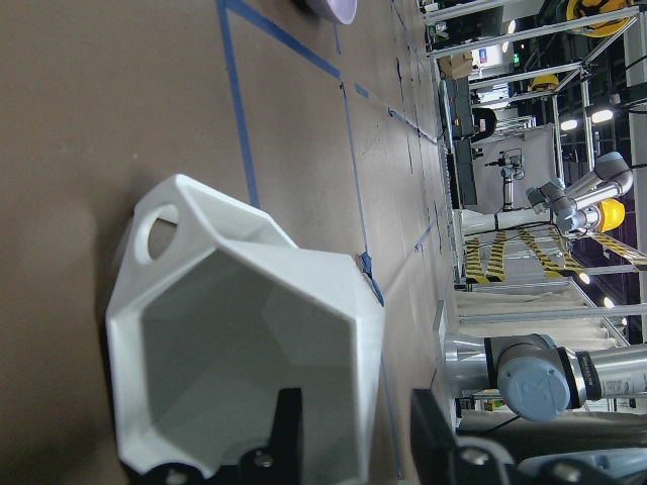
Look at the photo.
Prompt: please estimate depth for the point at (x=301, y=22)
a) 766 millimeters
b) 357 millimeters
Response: b

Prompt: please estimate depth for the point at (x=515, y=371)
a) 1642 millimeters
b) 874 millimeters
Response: b

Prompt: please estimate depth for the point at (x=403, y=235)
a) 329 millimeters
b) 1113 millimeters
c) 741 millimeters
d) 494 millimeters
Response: c

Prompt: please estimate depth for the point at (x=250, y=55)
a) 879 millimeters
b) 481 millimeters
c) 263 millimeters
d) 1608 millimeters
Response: c

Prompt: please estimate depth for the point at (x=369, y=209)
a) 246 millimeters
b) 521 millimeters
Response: b

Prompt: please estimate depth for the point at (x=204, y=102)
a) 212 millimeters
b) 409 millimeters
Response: a

